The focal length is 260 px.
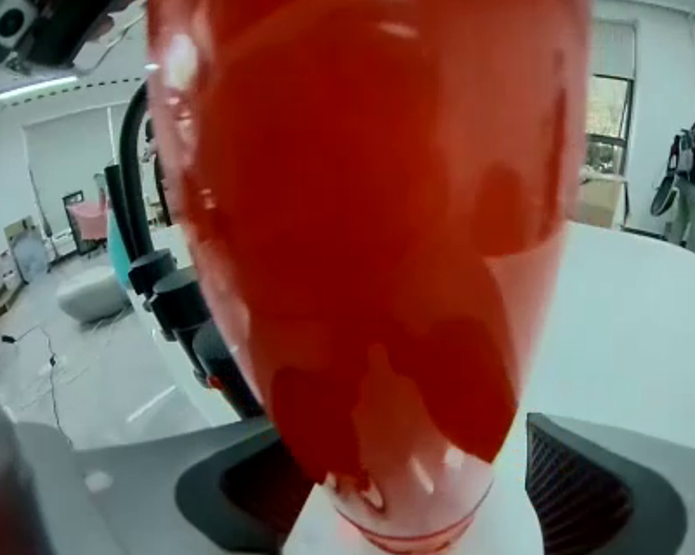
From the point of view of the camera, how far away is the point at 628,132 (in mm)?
1627

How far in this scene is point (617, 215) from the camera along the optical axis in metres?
1.19

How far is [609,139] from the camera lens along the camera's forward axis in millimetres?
1870

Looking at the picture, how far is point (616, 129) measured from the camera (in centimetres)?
177.2

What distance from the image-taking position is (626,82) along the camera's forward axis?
1.46m

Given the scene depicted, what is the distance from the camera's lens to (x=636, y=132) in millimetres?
1479
